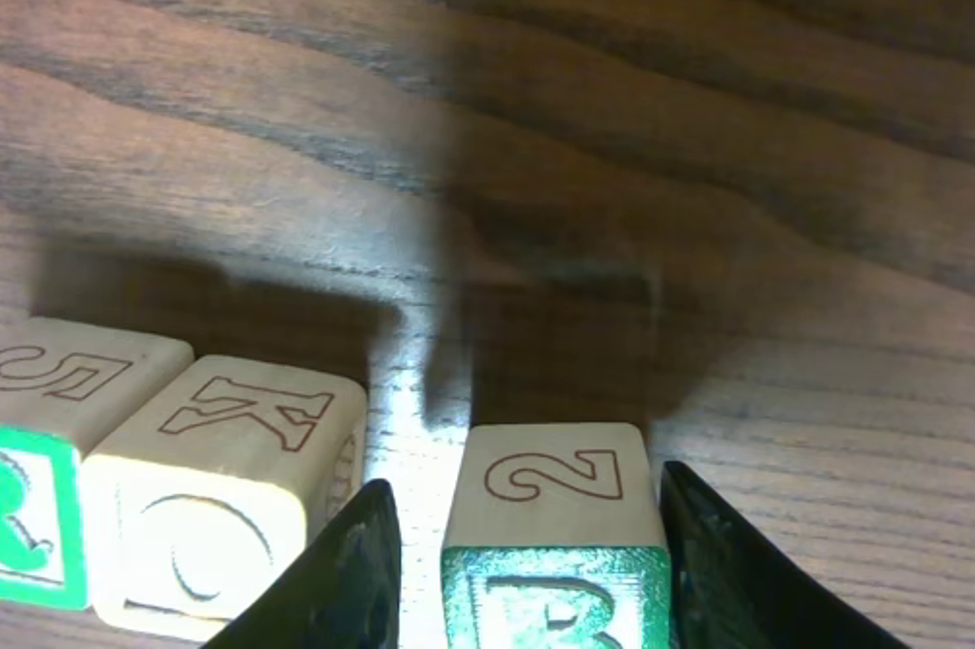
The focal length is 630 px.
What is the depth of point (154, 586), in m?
0.09
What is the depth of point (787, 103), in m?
0.09
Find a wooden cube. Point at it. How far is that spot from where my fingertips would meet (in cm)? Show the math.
Where the fingertips would meet: pixel (510, 528), depth ≈ 9.5 cm
Wooden cube: pixel (553, 555), depth ≈ 7.9 cm
Ahead = object depth - fingertip depth = 7.9 - 9.5 = -1.6 cm
Right of the fingertips ≈ 0.5 cm
Down from the fingertips ≈ -0.2 cm
Distance = √(ahead² + right² + down²) = √((-1.6)² + 0.5² + (-0.2)²) = 1.7 cm
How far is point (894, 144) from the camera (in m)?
0.09
